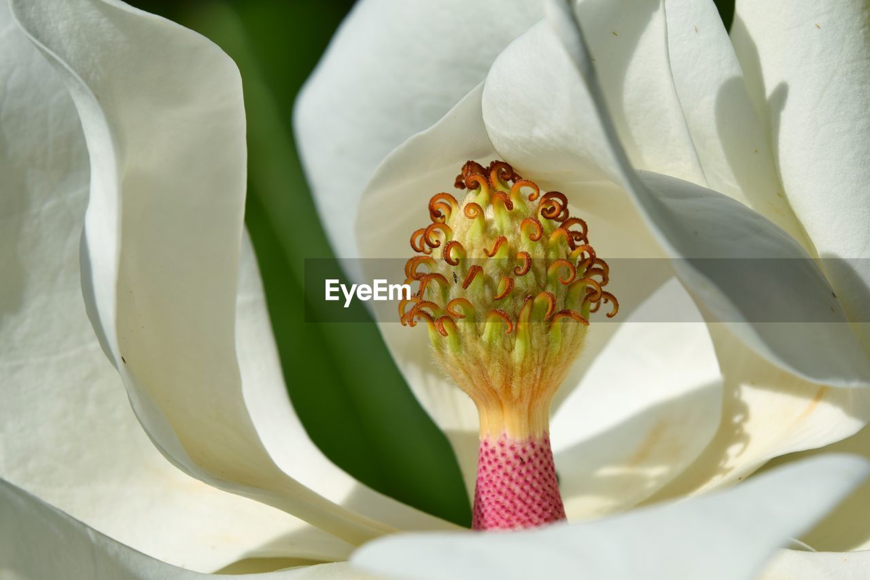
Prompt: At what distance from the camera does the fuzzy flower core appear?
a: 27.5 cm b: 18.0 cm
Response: b

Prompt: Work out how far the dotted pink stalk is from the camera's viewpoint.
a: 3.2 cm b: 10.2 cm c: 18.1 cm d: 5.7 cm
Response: c

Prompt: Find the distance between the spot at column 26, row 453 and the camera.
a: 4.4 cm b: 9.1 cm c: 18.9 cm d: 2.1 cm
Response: c

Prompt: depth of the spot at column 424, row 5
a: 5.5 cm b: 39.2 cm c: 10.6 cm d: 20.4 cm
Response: d

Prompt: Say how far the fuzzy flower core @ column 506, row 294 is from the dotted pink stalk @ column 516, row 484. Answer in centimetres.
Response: 2.1 cm

